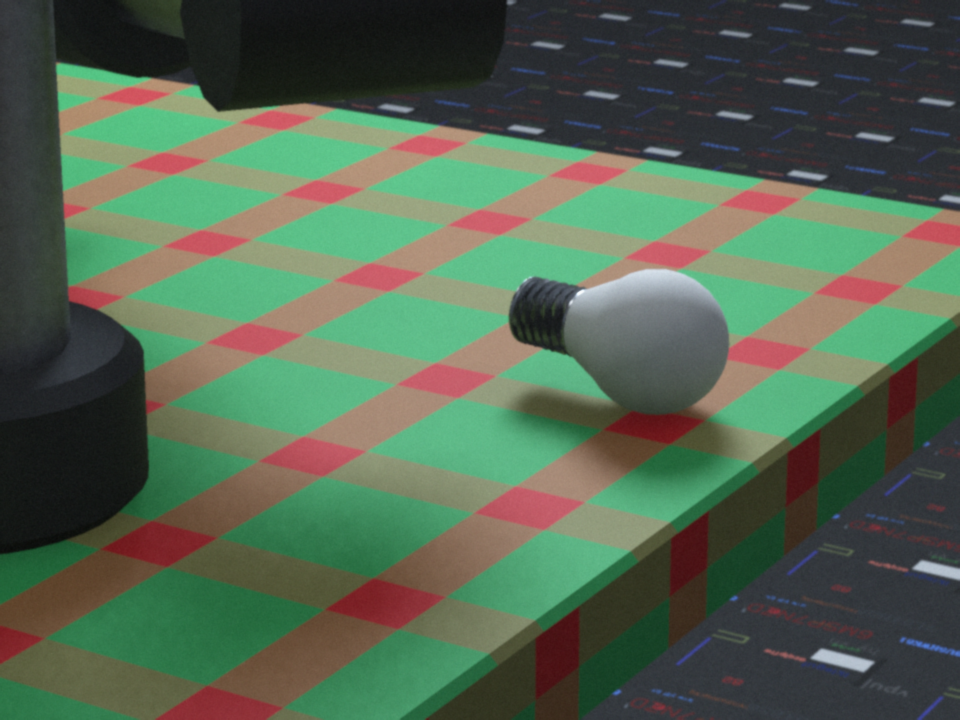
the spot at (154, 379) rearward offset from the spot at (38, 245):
3.9 inches
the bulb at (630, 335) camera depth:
25.9 inches
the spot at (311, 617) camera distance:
22.5 inches
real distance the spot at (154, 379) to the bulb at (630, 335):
4.7 inches
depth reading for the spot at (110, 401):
23.8 inches
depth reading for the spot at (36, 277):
23.6 inches
